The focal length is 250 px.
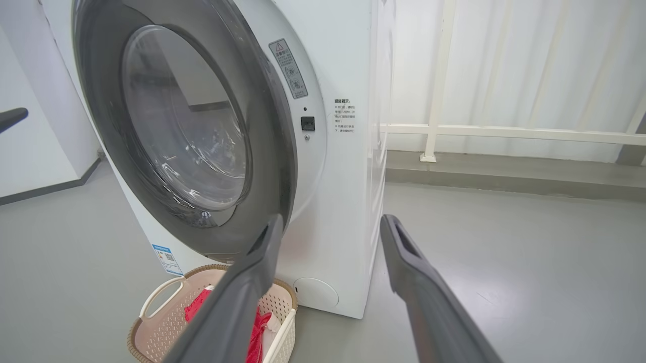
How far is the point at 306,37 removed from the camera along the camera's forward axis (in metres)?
0.323

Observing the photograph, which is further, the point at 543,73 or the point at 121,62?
the point at 543,73

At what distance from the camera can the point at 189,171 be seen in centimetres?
54.9

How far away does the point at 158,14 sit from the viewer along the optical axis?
345mm

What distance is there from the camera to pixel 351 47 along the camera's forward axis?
0.313 meters

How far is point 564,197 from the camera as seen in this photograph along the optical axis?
102.4 cm

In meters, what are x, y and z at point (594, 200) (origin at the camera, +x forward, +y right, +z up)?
(0.984, 1.167, 0.005)

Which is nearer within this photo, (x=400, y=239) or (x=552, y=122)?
(x=400, y=239)

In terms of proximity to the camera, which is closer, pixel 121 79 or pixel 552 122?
pixel 121 79

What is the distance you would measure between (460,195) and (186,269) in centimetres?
111.6

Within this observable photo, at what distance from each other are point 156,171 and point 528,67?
145.1cm

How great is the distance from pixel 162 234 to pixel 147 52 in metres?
0.440

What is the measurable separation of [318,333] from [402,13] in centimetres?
131.9

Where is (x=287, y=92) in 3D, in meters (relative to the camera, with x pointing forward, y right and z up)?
(0.386, -0.051, 0.172)

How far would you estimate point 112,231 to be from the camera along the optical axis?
105.6 cm

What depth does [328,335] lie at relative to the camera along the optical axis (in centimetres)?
58.7

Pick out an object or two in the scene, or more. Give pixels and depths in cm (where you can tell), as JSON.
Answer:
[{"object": "white railing", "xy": [439, 126], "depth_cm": 120.3}, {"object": "basket", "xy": [151, 307]}, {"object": "door", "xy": [272, 151]}]

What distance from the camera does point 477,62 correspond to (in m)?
1.086
